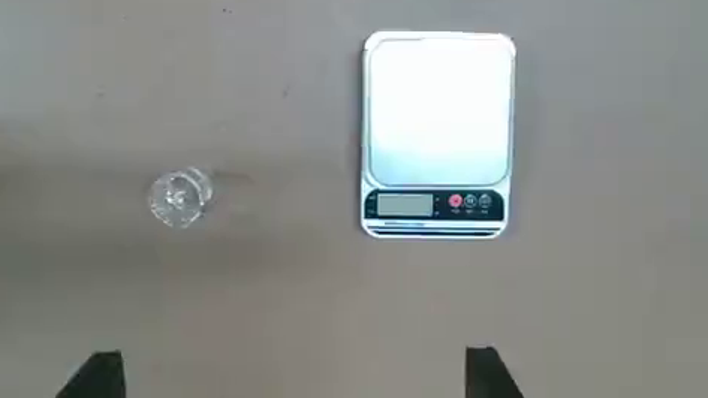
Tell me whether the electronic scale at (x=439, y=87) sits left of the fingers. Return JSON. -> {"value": false}
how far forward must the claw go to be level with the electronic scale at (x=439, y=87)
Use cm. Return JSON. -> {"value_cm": 40.3}
